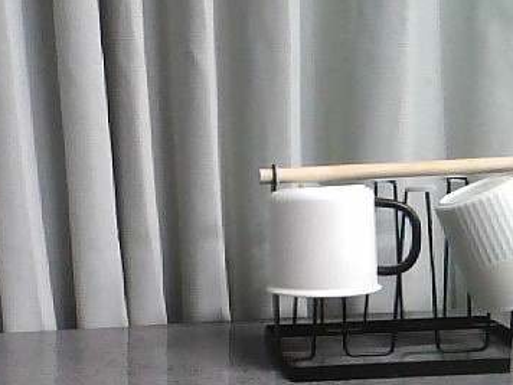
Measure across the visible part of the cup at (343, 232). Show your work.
Physical size: about 8.8 cm
Edge pixels: (343, 186), (343, 296)
Size in pixels = 296 - 186 = 110 px
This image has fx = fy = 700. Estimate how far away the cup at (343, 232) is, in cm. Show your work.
Depth = focal length * physical size / size in pixels = 700 * 8.8 / 110 = 56.0 cm
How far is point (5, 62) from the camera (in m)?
0.730
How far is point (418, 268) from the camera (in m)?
0.715
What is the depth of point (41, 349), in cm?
72.4
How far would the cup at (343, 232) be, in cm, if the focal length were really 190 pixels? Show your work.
Depth = focal length * physical size / size in pixels = 190 * 8.8 / 110 = 15.2 cm
